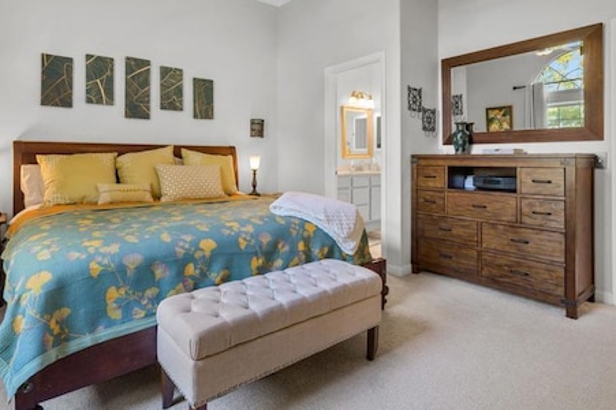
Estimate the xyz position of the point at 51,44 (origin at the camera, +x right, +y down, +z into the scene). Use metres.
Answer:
(-2.43, -1.52, 3.34)

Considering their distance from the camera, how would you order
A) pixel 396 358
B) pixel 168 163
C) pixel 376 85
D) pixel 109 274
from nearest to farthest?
pixel 109 274
pixel 396 358
pixel 168 163
pixel 376 85

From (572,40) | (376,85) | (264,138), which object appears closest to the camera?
(572,40)

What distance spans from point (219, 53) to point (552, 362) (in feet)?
14.2

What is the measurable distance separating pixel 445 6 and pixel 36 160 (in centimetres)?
429

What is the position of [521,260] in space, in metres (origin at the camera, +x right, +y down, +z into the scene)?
(1.66, 0.42, 2.96)

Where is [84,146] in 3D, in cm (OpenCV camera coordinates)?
(-219, -58, 354)

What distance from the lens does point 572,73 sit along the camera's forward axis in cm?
300

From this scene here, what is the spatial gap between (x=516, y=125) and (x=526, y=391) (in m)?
2.40

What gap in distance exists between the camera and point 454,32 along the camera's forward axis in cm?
369

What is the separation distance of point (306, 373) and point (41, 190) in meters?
2.80

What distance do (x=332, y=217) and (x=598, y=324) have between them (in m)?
1.94

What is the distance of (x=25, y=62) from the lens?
3.24 metres

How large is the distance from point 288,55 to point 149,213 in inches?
125

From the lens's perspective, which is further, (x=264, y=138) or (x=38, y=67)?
(x=264, y=138)

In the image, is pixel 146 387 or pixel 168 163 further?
pixel 168 163

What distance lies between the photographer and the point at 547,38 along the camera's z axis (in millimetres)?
3059

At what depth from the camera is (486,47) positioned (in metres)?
3.46

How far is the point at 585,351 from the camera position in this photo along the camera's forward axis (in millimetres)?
2243

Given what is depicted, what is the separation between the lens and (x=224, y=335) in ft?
4.93

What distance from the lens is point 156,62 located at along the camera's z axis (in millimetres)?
3961

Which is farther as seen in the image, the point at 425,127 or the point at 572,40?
the point at 425,127

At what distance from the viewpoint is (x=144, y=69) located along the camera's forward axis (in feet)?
12.7
